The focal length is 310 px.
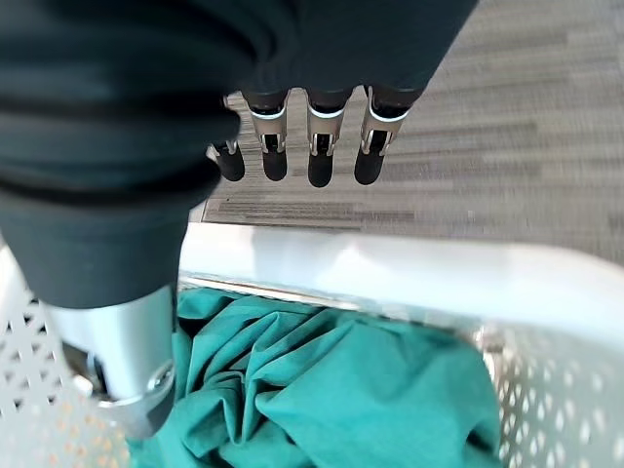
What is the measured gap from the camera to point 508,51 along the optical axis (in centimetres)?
56.9

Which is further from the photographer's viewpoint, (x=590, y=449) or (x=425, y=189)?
(x=425, y=189)

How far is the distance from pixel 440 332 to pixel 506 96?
62.5 cm

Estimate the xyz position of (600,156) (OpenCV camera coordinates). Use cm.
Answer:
(48.0, -14.6, 48.1)

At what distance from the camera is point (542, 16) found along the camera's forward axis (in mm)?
561

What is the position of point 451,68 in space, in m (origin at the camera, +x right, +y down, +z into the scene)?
(0.302, -0.351, 0.600)

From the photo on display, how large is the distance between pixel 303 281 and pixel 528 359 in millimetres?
91

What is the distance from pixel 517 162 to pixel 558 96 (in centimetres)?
13.6

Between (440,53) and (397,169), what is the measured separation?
54.4 cm

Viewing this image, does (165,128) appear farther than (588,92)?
No

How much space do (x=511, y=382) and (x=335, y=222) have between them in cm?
49.8

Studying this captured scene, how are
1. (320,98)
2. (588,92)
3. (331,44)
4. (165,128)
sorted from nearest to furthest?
(165,128) → (331,44) → (320,98) → (588,92)

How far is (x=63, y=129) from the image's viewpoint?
0.134 ft

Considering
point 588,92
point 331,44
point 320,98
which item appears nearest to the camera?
point 331,44

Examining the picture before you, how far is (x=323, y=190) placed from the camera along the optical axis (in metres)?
0.64

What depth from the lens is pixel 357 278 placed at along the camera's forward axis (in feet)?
0.22

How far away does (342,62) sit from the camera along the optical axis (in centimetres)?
7.4

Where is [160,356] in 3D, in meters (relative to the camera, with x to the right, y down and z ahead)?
(-0.029, 0.023, 0.065)

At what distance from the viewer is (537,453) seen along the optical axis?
106 millimetres

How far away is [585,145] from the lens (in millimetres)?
491

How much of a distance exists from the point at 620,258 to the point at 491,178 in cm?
21.1

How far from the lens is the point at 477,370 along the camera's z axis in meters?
0.11

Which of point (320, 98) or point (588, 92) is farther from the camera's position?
point (588, 92)
